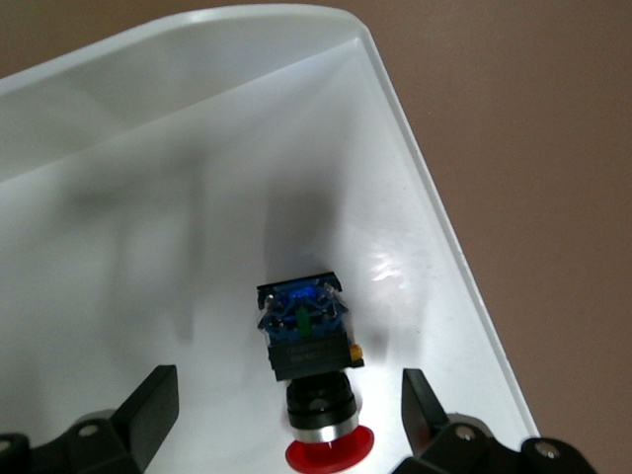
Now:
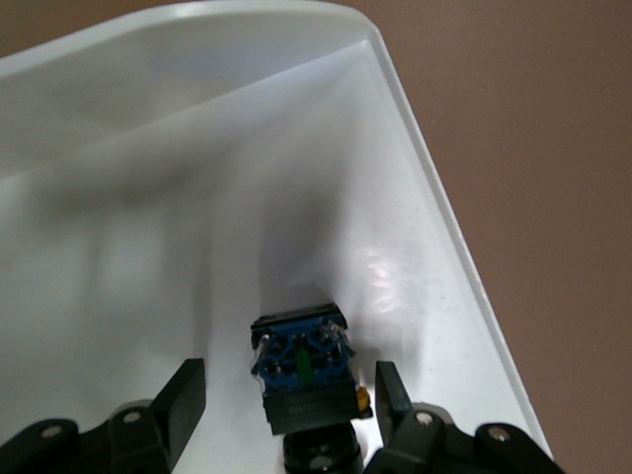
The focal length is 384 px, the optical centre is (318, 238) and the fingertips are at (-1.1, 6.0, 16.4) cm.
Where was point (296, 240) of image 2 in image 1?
[297, 216]
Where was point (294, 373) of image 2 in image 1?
[295, 328]
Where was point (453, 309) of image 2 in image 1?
[438, 277]
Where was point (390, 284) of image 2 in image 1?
[381, 255]
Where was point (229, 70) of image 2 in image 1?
[234, 68]
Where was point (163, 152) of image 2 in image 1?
[175, 142]
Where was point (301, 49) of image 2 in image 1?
[299, 48]
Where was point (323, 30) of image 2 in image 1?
[318, 30]
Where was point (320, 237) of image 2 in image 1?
[318, 213]
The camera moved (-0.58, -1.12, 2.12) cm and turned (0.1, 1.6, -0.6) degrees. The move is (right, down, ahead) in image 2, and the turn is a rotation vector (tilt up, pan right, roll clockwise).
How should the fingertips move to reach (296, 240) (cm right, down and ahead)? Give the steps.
In image 1: (297, 216)
Lens distortion: small
With the camera's turn undone = (297, 216) rotated by (-0.1, -1.6, 0.6) degrees = (286, 216)
Parallax in y = 216 - 240 = -24 px
Pixels from centre = 216 - 238 = -22 px
Depth = (focal length * move down - pixels from centre * move ahead) / parallax = (384 * (-1.12) - (-22) * 2.12) / (-24) = (-430.08 - (-46.64)) / (-24) = -383.44 / (-24) = 16.0 cm
Right of the camera = (x - centre x) * depth / focal length = (296 - 318) * 16.0 / 384 = -0.9 cm
Down from the camera = (y - centre y) * depth / focal length = (240 - 238) * 16.0 / 384 = 0.1 cm
From the fingertips = (right, down, depth) - fingertips = (-0.9, 0.1, 16.0) - (-1.1, 6.0, 16.4) = (0.2, -5.9, -0.4) cm
Between the fingers? no
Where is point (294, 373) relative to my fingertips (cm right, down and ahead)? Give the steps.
In image 1: (295, 328)
Lens distortion: small
With the camera's turn undone = (295, 328) rotated by (-0.1, -1.6, 0.6) degrees = (283, 329)
Parallax in y = 329 - 373 = -44 px
Pixels from centre = 329 - 238 = 91 px
Depth = (focal length * move down - pixels from centre * move ahead) / parallax = (384 * (-1.12) - 91 * 2.12) / (-44) = (-430.08 - 192.92) / (-44) = -623 / (-44) = 14.2 cm
Right of the camera = (x - centre x) * depth / focal length = (294 - 318) * 14.2 / 384 = -0.9 cm
Down from the camera = (y - centre y) * depth / focal length = (373 - 238) * 14.2 / 384 = 5.0 cm
From the fingertips = (right, down, depth) - fingertips = (-0.9, 5.0, 14.2) - (-1.1, 6.0, 16.4) = (0.2, -1.0, -2.2) cm
Between the fingers? maybe
